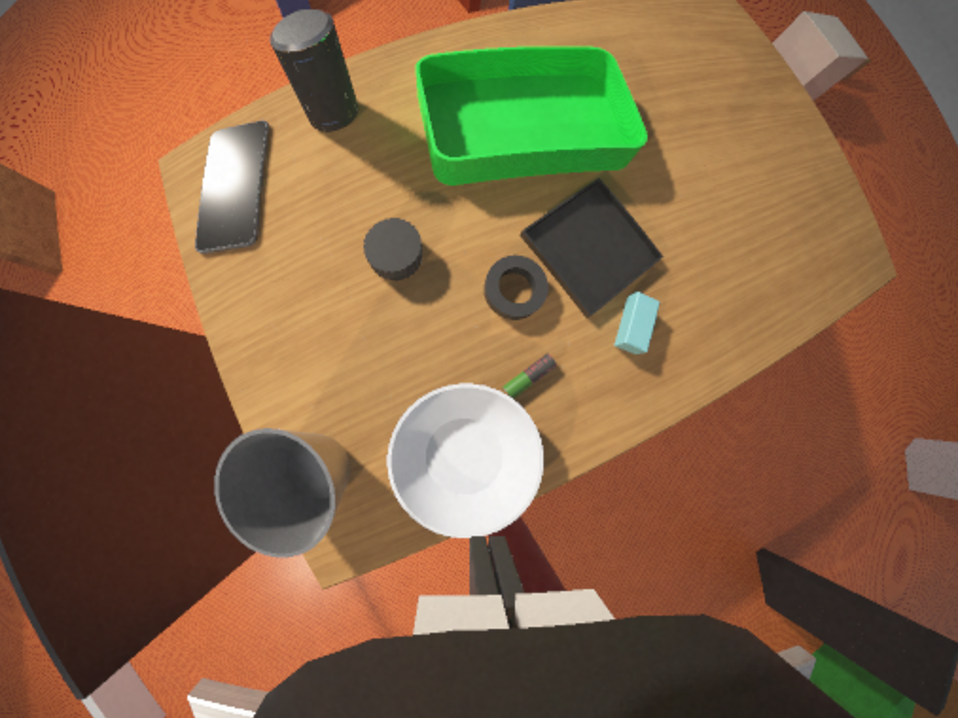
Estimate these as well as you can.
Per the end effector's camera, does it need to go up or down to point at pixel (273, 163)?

up

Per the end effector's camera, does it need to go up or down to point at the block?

up

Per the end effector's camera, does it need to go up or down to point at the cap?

up

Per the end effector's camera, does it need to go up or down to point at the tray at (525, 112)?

up

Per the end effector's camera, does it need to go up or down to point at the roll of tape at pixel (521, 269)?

up

